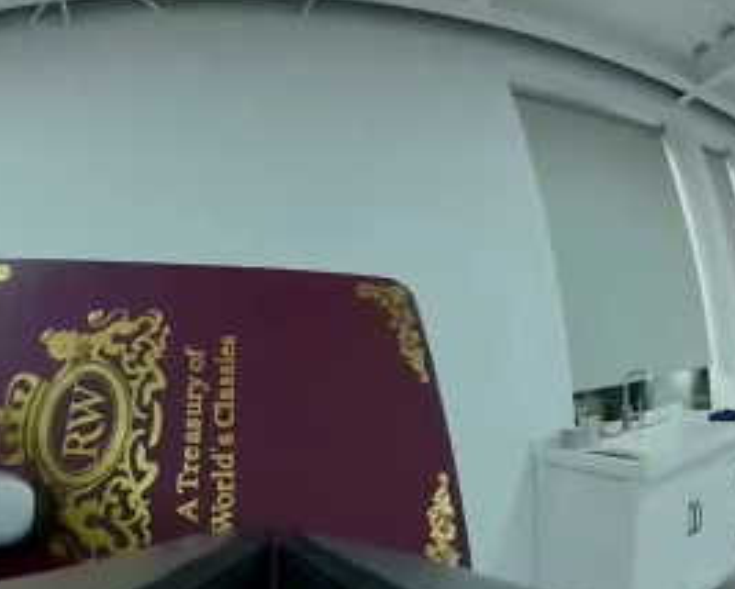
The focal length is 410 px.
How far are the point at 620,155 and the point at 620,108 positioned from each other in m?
0.324

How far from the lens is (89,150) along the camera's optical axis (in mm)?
1249

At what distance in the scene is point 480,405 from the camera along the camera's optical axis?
60.29 inches

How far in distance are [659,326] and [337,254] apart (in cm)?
195.3

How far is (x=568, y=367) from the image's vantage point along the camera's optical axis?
5.633 ft

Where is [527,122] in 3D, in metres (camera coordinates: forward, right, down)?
(2.168, 0.869, -0.914)

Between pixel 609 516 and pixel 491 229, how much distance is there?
1136 millimetres

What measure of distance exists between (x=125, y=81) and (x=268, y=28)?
0.653 meters

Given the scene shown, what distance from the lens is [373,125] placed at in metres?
1.653

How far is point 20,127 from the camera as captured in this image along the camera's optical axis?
46.13 inches

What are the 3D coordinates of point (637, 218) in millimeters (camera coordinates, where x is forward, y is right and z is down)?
(2345, 1602, -458)

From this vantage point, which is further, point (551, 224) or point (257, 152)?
point (551, 224)

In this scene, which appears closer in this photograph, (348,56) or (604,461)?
(604,461)

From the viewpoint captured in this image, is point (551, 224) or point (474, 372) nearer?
point (474, 372)

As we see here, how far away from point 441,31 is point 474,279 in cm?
127.4

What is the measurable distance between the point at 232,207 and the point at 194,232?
0.533 feet

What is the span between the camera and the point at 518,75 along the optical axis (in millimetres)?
2064

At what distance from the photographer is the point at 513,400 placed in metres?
1.587

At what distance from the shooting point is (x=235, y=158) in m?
1.425

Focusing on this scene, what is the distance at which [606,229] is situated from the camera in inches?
86.79

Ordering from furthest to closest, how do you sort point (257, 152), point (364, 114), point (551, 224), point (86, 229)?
point (551, 224) → point (364, 114) → point (257, 152) → point (86, 229)

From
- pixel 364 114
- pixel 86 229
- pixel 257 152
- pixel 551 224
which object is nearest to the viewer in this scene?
pixel 86 229

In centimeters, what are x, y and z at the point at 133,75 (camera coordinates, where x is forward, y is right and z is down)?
(136.8, -87.2, -89.0)
